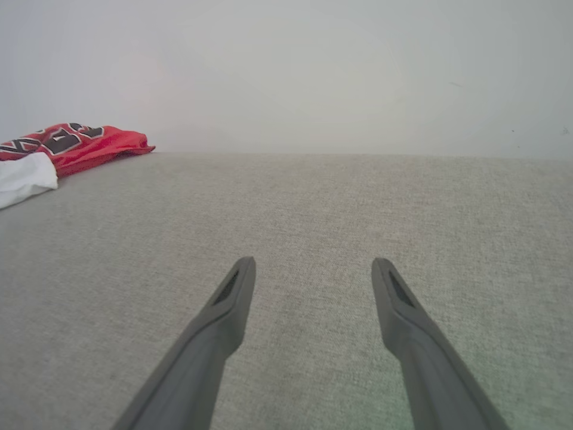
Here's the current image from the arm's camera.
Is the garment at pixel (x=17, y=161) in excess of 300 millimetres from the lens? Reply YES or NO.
YES

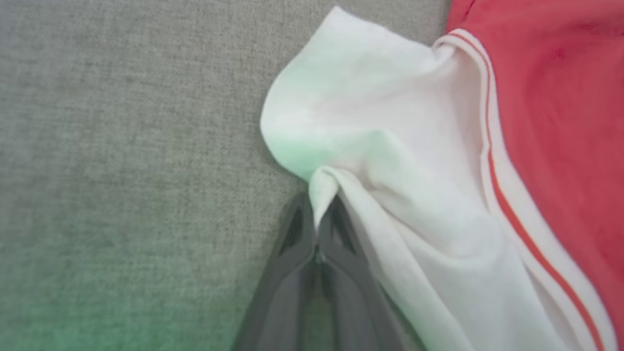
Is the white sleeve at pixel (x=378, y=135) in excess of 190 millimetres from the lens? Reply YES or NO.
NO

